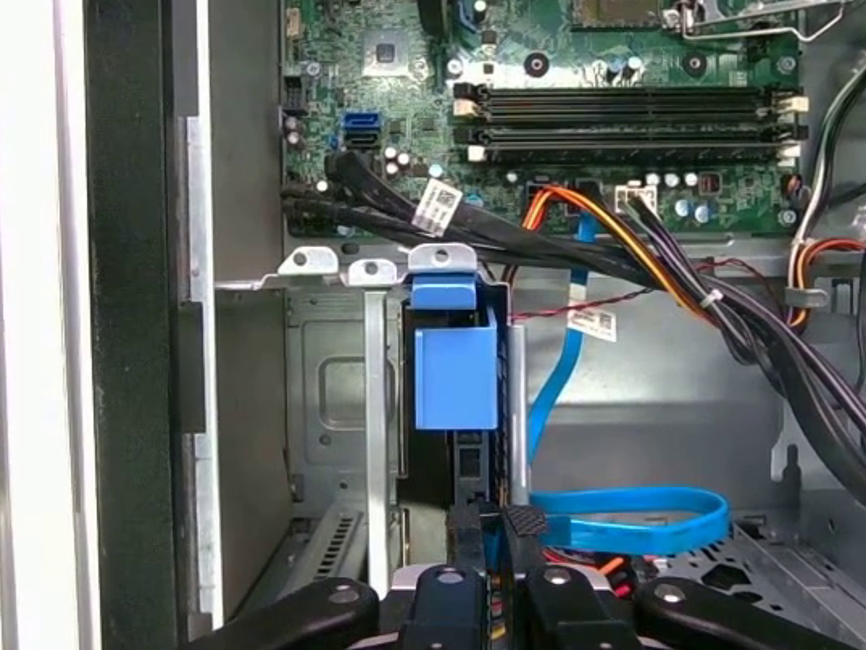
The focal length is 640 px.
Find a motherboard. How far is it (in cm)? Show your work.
Position in the image: (484, 42)
Edges: (283, 64), (799, 64)
Size in the image = 799 - 283 = 516 px
Actual size: about 24.5 cm
Distance from the camera = focal length * actual size / size in the image = 640 * 24.5 / 516 = 30.4 cm
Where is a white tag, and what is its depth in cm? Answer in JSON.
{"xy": [439, 204], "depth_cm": 23.4}
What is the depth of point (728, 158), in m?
0.298
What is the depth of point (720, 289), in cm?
25.4
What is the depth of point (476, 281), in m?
0.168
